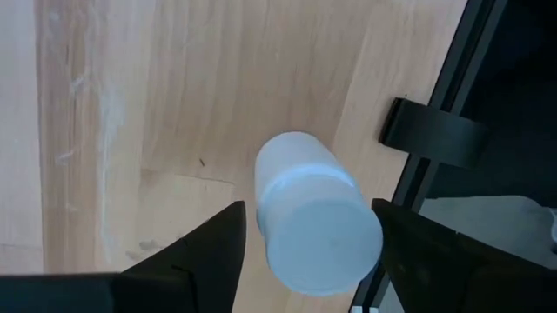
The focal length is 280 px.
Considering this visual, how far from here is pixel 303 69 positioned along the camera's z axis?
136 mm

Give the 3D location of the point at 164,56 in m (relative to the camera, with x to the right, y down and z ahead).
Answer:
(-0.053, -0.047, 0.127)

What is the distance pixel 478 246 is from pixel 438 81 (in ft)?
0.350

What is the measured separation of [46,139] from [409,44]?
182mm

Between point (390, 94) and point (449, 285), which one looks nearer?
point (449, 285)

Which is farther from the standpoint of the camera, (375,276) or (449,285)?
(375,276)

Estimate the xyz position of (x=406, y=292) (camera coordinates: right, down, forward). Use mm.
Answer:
(37, 39, 82)

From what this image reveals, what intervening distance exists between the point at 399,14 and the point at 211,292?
14.1 cm

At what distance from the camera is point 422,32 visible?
0.137 metres

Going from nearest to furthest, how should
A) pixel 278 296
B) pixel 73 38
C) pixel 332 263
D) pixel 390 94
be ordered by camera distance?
pixel 332 263
pixel 73 38
pixel 390 94
pixel 278 296

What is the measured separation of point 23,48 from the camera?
12.0cm

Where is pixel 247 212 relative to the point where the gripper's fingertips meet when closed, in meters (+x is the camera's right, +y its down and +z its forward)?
(-0.029, 0.011, 0.048)

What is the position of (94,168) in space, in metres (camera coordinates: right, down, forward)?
(-0.093, 0.004, 0.140)

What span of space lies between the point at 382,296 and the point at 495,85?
0.482 feet

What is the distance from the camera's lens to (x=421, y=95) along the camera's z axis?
0.482 ft

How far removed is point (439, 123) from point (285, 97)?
0.266ft

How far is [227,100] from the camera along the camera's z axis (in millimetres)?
136

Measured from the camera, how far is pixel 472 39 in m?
0.141

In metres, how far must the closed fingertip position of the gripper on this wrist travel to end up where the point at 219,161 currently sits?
0.058

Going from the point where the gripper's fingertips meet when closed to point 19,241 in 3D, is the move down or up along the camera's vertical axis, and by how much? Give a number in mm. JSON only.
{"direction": "down", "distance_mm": 24}

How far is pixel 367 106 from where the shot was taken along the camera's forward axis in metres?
0.146

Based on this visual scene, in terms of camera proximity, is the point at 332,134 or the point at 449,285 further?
the point at 332,134

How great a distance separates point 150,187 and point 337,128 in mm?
102

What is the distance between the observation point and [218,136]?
0.142 meters

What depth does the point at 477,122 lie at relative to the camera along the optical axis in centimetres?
15.1

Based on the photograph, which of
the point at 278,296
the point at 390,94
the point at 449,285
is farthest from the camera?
the point at 278,296

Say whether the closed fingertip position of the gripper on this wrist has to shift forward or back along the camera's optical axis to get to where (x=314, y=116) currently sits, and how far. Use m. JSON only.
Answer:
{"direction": "forward", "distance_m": 0.034}
